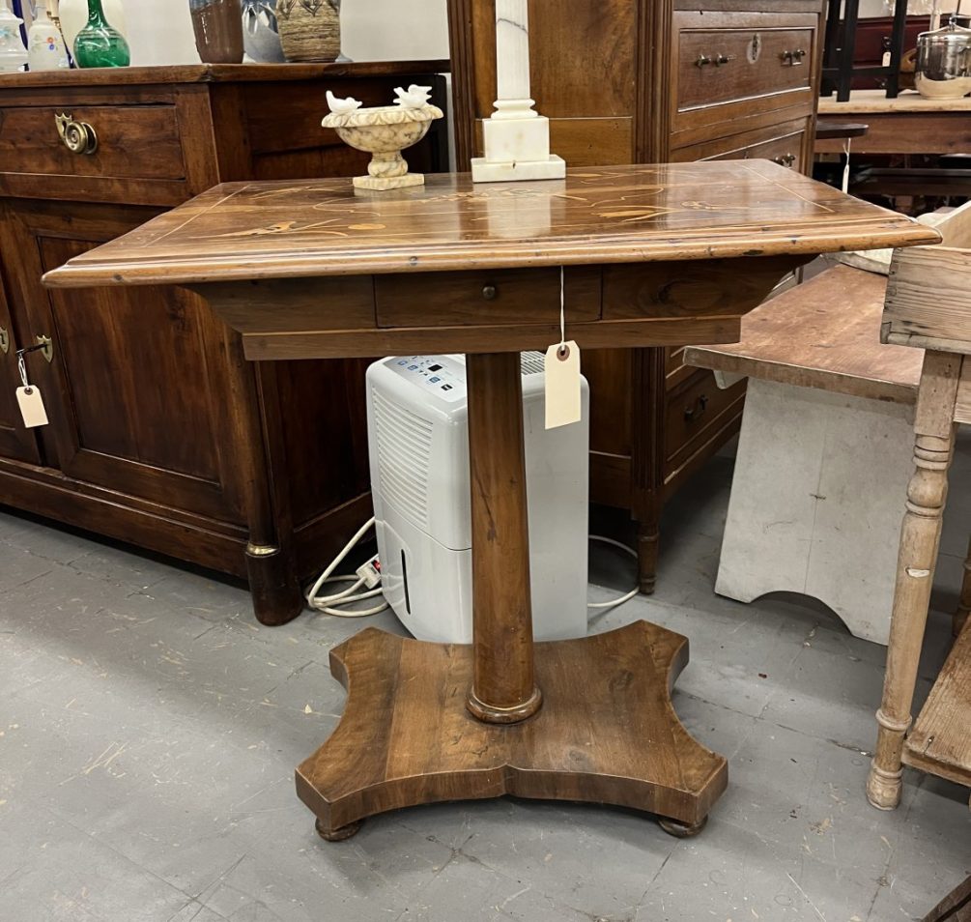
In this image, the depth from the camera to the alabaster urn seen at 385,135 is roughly 1.7 m.
